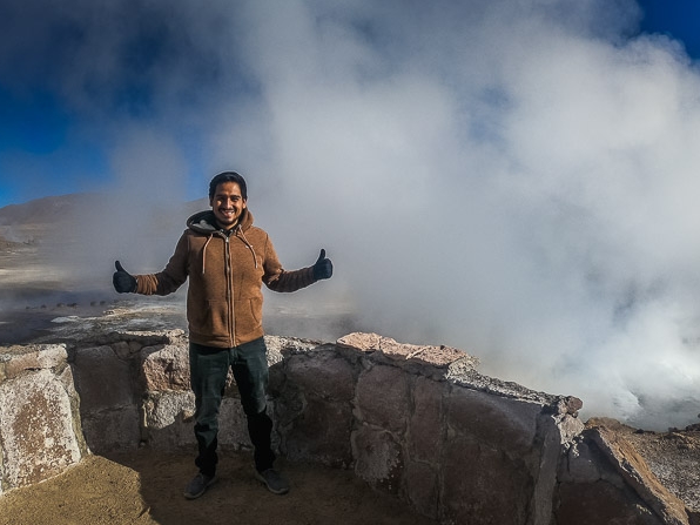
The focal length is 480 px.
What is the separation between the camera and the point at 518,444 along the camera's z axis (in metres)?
1.94

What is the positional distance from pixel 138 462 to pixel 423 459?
171cm

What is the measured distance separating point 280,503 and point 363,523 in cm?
45

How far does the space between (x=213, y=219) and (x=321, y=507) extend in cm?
157

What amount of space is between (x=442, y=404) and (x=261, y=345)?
38.1 inches

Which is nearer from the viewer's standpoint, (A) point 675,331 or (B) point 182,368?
(B) point 182,368

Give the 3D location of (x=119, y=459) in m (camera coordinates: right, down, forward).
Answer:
(-1.36, 1.17, 2.90)

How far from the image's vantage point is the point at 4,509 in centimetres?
246

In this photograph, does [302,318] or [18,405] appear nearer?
[18,405]

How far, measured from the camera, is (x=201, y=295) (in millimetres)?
2380

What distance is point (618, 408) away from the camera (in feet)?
27.5

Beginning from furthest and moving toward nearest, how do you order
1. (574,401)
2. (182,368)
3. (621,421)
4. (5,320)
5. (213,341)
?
(5,320)
(621,421)
(182,368)
(213,341)
(574,401)

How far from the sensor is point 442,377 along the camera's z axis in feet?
7.40

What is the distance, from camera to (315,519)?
237 cm

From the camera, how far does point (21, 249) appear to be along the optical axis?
31989 millimetres

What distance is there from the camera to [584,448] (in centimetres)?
175

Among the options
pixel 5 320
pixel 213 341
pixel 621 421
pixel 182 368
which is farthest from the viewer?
pixel 5 320

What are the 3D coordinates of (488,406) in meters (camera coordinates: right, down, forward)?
(0.60, 0.63, 2.05)

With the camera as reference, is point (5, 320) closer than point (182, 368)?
No

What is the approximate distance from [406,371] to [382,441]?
422mm

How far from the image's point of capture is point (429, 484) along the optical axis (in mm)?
2307

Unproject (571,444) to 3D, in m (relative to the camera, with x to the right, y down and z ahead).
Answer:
(0.84, 0.69, 1.77)

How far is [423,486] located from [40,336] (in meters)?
8.63
